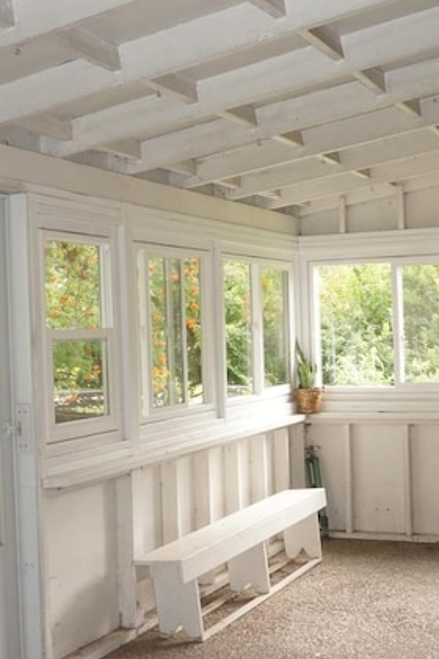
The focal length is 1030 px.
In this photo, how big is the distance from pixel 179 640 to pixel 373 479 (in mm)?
2709

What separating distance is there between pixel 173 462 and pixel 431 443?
7.57 feet

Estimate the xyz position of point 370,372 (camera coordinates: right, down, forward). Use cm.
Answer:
(110, 31, 757)

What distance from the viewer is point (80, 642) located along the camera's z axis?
4.94 metres

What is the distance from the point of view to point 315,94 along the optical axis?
16.3 feet

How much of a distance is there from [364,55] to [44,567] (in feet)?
8.46

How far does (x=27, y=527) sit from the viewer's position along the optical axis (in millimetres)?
4523

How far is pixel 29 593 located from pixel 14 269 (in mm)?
1438

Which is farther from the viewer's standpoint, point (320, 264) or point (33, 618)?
point (320, 264)

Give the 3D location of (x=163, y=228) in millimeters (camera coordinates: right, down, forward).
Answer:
(-314, -569, 5750)

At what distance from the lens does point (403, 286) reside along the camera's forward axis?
7.49 metres

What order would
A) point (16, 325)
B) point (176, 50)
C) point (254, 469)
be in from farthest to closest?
point (254, 469) > point (16, 325) > point (176, 50)

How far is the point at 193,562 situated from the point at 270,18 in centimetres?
275

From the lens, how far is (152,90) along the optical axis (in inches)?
172

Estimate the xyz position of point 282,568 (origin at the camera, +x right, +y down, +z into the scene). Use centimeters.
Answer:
(40, 153, 660)

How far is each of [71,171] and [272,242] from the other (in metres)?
2.66

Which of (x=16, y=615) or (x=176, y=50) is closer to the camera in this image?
(x=176, y=50)

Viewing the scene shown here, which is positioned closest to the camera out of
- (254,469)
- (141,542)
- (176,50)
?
(176,50)

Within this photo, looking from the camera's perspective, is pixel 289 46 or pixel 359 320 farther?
pixel 359 320

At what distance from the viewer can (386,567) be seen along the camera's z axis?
6.59 metres

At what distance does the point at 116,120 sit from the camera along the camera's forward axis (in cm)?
467

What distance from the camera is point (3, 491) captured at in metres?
4.48

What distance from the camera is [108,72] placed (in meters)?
3.87
